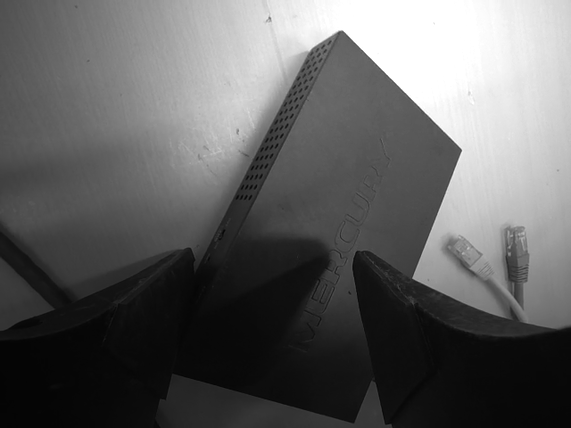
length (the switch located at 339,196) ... 0.154 m.
